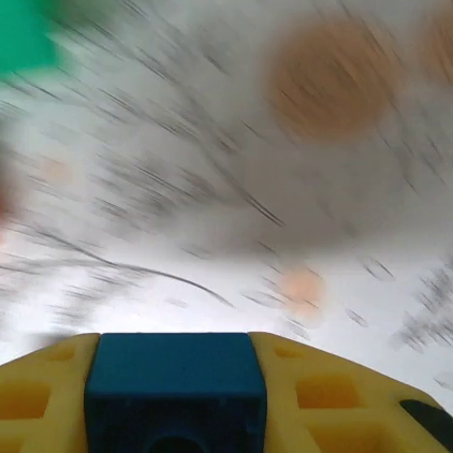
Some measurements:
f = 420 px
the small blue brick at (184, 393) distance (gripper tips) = 0.031 meters
